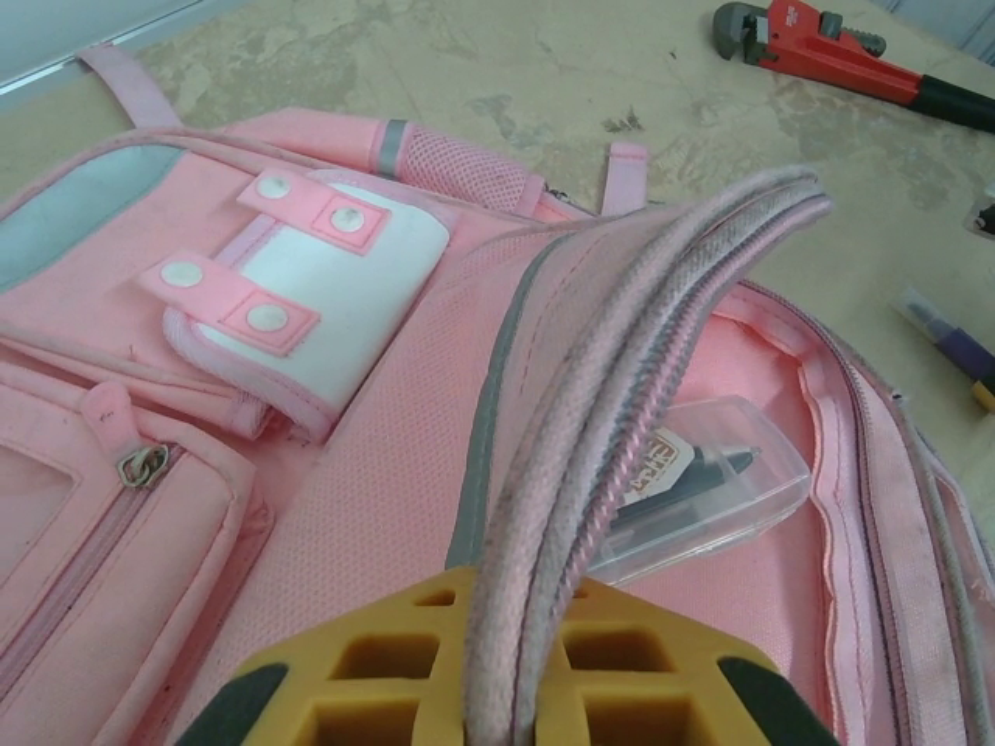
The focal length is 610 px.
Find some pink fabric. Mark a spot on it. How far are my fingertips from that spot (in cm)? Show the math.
Where the fingertips would meet: at (496, 590), depth ≈ 9.4 cm
Pink fabric: at (122, 73), depth ≈ 39.1 cm
Ahead = object depth − fingertip depth = 39.1 − 9.4 = 29.7 cm
Right of the fingertips ≈ -24.2 cm
Down from the fingertips ≈ -22.7 cm
Total distance = √(ahead² + right² + down²) = √(29.7² + (-24.2)² + (-22.7)²) = 44.5 cm
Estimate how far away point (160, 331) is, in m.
0.215
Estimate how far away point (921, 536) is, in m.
0.171
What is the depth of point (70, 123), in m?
0.368
